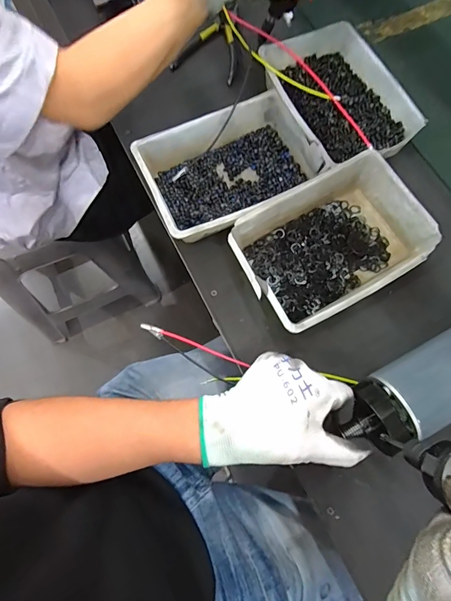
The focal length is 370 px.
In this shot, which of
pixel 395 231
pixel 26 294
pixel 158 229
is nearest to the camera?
pixel 395 231

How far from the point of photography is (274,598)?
47.2 centimetres

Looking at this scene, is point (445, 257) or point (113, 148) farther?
point (113, 148)

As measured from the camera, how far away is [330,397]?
12.57 inches

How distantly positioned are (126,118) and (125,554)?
1.717 ft

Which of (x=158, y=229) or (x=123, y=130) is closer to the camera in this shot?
(x=123, y=130)

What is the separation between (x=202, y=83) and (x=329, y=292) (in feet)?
1.170

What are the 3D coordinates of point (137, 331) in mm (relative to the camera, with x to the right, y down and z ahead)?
(-296, 106, 1247)

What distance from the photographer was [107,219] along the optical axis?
0.721 m

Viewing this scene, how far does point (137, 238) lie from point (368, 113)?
96.7 cm

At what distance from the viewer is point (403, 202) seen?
42.6 cm

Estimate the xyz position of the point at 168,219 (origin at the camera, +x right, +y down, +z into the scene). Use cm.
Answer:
(-6.4, -9.0, 41.0)

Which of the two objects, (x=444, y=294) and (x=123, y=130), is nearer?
(x=444, y=294)

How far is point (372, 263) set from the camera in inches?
17.51

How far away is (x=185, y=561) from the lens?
0.396m

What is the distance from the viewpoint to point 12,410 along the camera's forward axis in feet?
1.180

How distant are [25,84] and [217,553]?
1.892ft

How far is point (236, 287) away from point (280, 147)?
208mm

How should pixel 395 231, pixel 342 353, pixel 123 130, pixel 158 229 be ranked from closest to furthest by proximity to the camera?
pixel 342 353 → pixel 395 231 → pixel 123 130 → pixel 158 229

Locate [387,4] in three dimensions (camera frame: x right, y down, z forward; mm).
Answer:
(328, -599, 746)

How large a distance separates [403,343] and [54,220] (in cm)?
58.9

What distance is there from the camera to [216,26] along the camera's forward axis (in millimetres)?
561

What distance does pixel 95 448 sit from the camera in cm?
33.5
